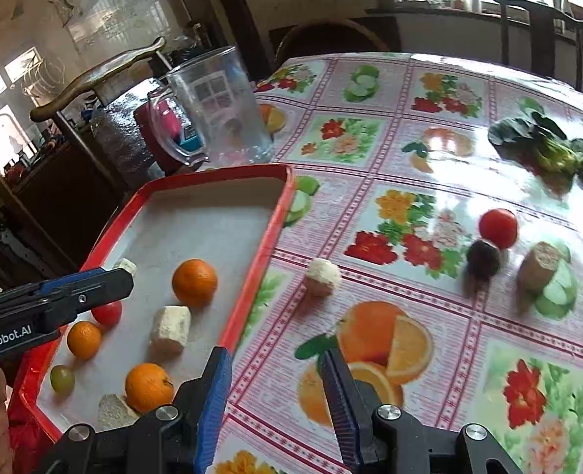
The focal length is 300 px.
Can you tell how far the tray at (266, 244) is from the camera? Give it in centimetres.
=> 23
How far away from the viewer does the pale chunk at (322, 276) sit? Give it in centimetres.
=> 20
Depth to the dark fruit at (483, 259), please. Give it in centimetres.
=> 17
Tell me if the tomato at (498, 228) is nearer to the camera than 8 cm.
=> no
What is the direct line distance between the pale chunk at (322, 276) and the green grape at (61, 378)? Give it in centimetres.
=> 24
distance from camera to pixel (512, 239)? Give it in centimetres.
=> 18
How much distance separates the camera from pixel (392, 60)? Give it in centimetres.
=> 39
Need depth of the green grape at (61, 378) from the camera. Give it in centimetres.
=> 18
